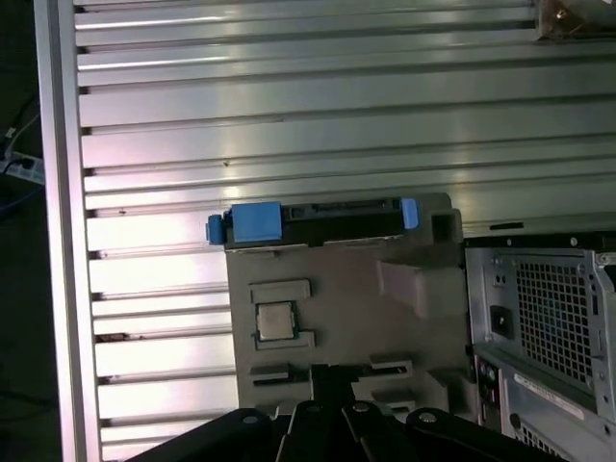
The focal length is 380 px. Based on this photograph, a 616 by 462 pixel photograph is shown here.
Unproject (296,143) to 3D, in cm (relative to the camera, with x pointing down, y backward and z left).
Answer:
(-9.0, -37.0, 0.9)

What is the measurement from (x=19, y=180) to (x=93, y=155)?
1067 mm

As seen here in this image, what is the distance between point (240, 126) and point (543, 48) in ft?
1.024

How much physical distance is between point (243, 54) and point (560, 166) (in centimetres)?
33.2

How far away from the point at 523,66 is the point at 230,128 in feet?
0.974

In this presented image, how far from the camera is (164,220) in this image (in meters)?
0.365

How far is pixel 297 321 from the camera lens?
0.354m

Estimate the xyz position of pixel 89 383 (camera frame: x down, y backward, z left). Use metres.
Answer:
(0.140, -0.358, 0.206)

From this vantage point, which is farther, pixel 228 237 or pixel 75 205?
pixel 75 205

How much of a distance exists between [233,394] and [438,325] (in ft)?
0.674

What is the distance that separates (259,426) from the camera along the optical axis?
107 mm

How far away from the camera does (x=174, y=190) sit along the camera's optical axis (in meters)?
0.367

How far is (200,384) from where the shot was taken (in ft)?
1.186

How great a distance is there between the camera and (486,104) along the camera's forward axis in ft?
1.230

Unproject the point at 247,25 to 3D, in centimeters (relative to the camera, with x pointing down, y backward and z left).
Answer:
(-20.7, -37.1, 5.7)

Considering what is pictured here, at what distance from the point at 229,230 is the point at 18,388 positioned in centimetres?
137.6

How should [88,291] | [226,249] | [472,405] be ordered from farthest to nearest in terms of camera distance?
[88,291] → [472,405] → [226,249]

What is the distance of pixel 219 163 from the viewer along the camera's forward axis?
0.369 m

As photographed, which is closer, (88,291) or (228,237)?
(228,237)

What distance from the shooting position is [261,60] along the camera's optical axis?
1.216ft

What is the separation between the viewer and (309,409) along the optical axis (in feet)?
0.374

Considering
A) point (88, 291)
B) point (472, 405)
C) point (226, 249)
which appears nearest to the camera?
point (226, 249)
